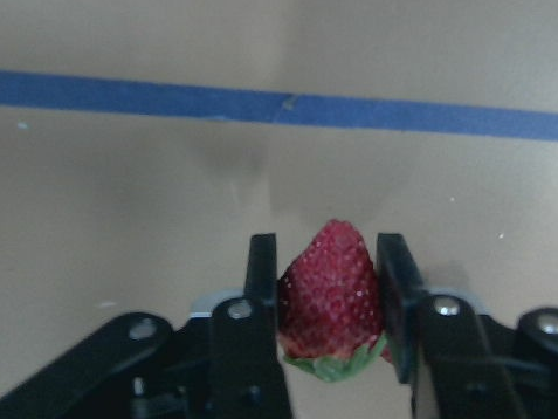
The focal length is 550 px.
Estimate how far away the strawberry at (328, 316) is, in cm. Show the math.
True size ≈ 3.8 cm
Edge pixels: (317, 234), (337, 380)
Apparent size = √((337 - 317)² + (380 - 234)²) = 147 px
Depth = focal length · true size / apparent size = 550 · 3.8 / 147 = 14.2 cm
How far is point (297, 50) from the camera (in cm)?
15.4
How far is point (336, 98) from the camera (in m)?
0.16
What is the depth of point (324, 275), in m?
0.14
